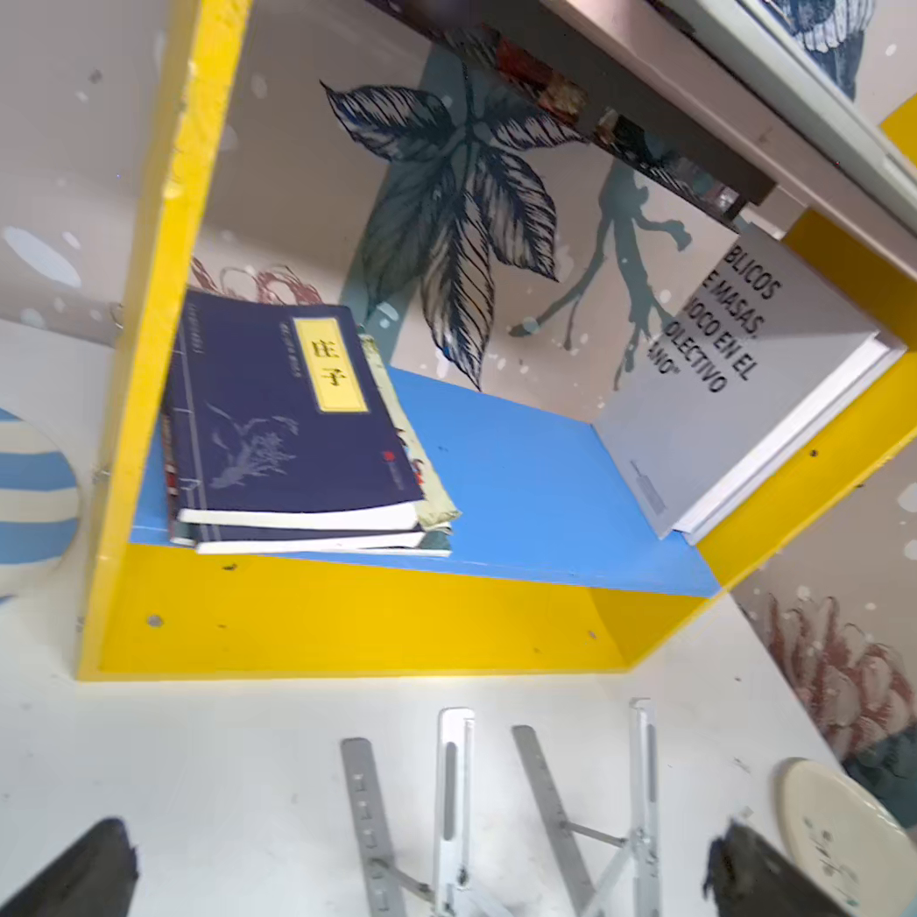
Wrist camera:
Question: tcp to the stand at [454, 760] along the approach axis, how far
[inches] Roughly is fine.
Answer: 7 inches

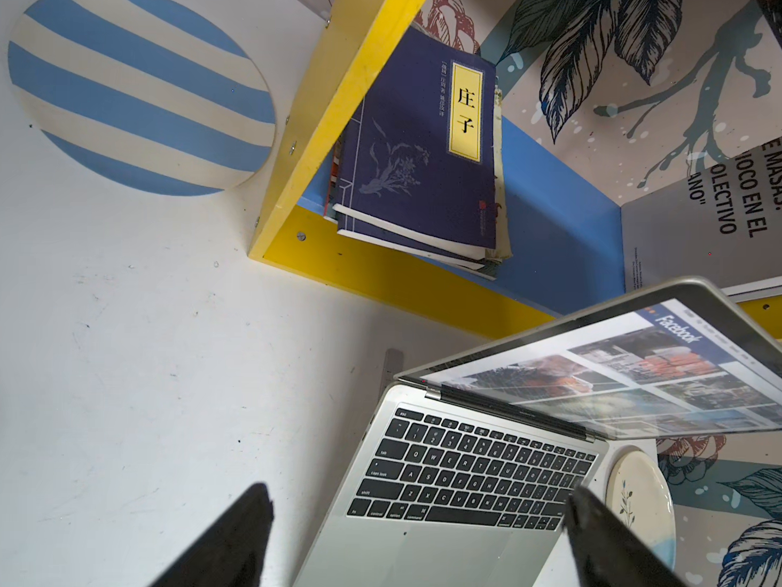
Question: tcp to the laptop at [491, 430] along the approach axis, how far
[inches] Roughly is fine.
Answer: 7 inches

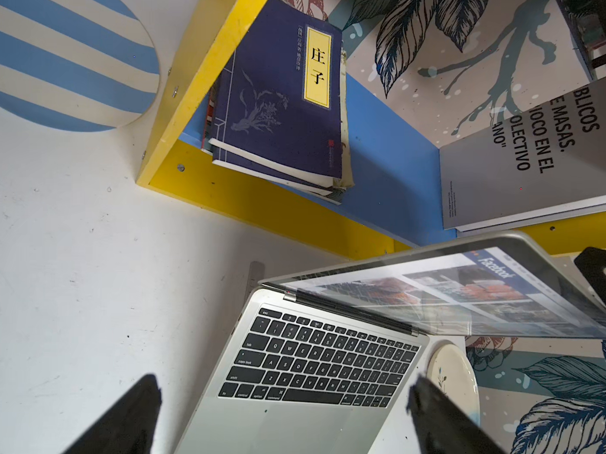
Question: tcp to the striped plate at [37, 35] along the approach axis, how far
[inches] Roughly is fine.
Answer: 12 inches

